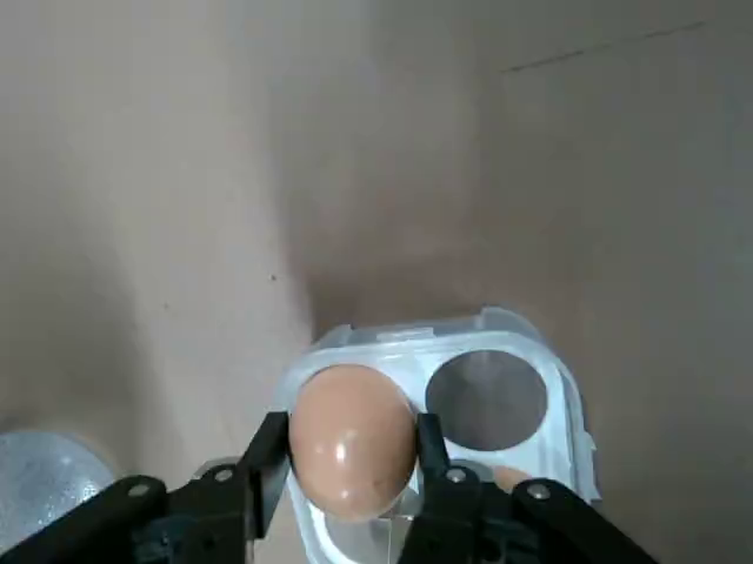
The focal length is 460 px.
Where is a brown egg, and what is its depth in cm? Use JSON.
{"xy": [351, 441], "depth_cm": 13.1}
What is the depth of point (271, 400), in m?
0.199
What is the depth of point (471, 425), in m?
0.171
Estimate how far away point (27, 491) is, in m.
0.194
